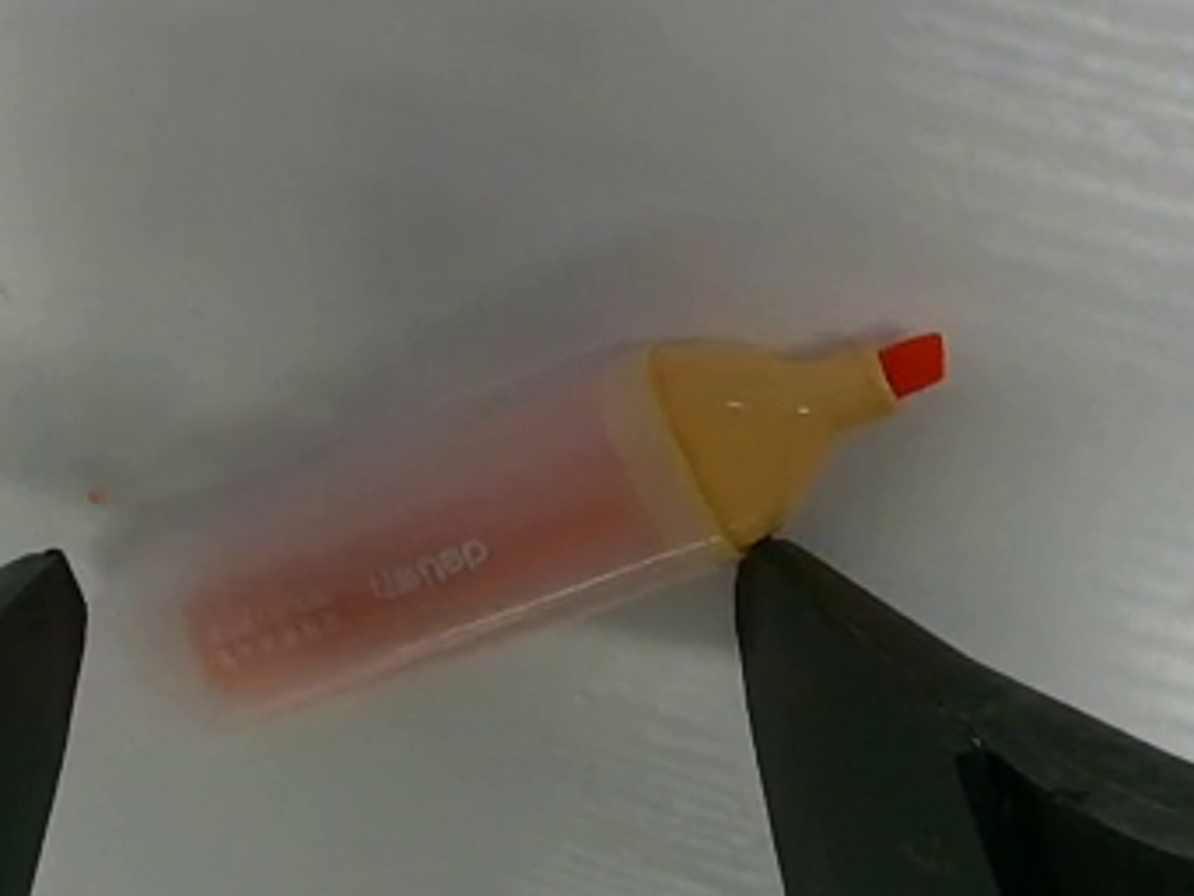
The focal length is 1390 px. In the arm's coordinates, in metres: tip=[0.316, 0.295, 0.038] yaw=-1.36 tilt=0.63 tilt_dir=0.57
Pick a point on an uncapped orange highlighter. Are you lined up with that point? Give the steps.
Uncapped orange highlighter: pixel (470, 537)
Spot straight below the gripper: (422, 559)
Offset right in the picture ≈ 0.006 m
Offset up in the picture ≈ 0.003 m
Picture right, in the arm's axes = (cos(yaw), sin(yaw)) = (cos(-1.36), sin(-1.36)) = (0.209, -0.978)
Picture up, in the arm's axes = (-sin(yaw), cos(yaw)) = (0.978, 0.209)
Move = offset right · picture right + offset up · picture up = 0.006 · (0.209, -0.978) + 0.003 · (0.978, 0.209) = (0.004, -0.005) m
Goal = tip + move = (0.316, 0.295) + (0.004, -0.005) = (0.320, 0.290) m
Distance to move = √(0.004² + (-0.005)²) = 0.006 m
Lined up (within 0.02 m)? 0.006 < 0.02, so yes
